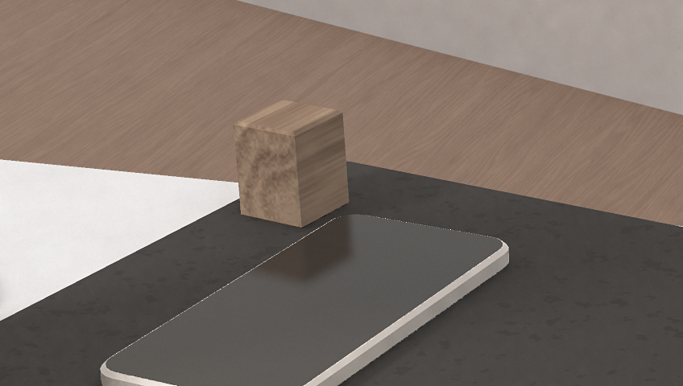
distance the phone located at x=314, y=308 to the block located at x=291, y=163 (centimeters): 9.9
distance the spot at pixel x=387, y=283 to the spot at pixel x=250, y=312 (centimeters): 5.1
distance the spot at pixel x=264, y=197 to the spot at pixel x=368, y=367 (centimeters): 14.4
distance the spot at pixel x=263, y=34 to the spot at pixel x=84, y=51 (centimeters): 29.4
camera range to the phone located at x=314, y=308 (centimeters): 93.2
